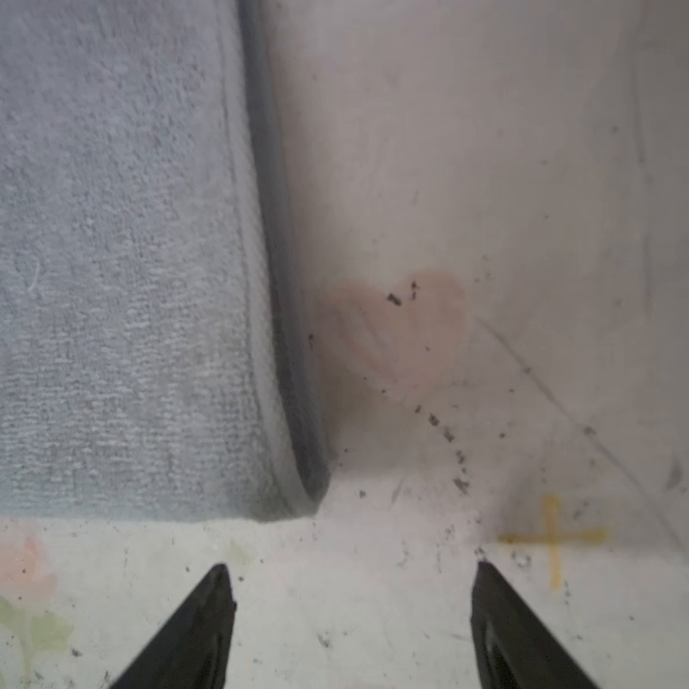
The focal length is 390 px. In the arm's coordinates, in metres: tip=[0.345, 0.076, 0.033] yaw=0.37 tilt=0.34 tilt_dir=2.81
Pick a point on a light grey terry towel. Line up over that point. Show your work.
Light grey terry towel: pixel (58, 338)
Where the gripper would land: (367, 527)
Error right in the picture ≈ -0.087 m
Error up in the picture ≈ 0.051 m
Picture right, in the arm's axes = (cos(yaw), sin(yaw)) = (cos(0.37), sin(0.37)) = (0.932, 0.362)
Picture up, in the arm's axes = (-sin(yaw), cos(yaw)) = (-0.362, 0.932)
Move = error right × picture right + error up × picture up = -0.087 × (0.932, 0.362) + 0.051 × (-0.362, 0.932) = (-0.100, 0.016) m
Target = tip + move = (0.345, 0.076) + (-0.100, 0.016) = (0.245, 0.092) m
Distance to move = √((-0.100)² + 0.016²) = 0.101 m
Lined up before moving (within 0.02 m)? 0.101 ≥ 0.02, so no
